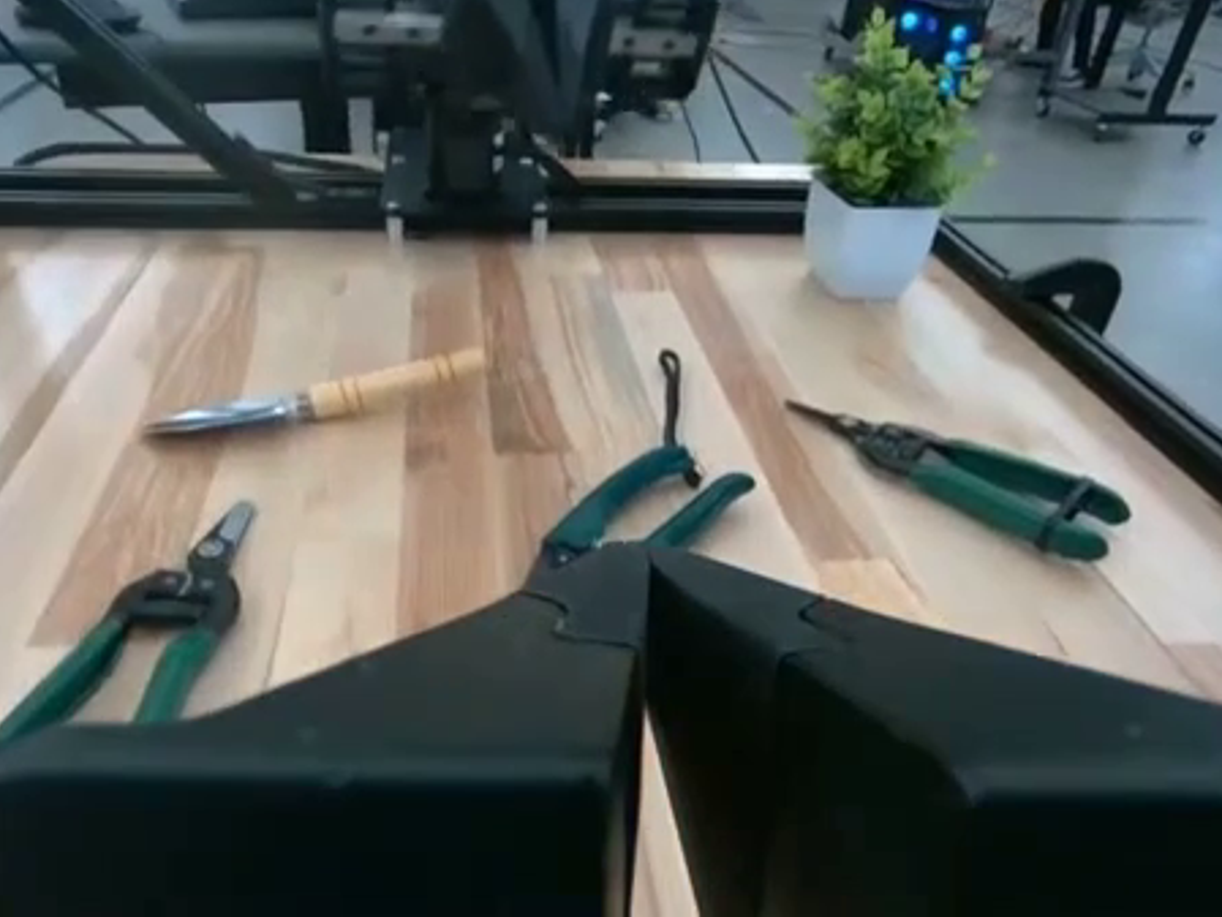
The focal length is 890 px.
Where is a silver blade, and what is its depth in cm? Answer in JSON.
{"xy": [251, 412], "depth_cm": 43.5}
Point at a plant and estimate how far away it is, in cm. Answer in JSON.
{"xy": [888, 131], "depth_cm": 53.8}
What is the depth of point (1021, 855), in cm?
4.1
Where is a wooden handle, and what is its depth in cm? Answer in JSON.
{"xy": [349, 395], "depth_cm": 44.9}
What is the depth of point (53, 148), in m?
0.72
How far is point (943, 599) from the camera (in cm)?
36.8
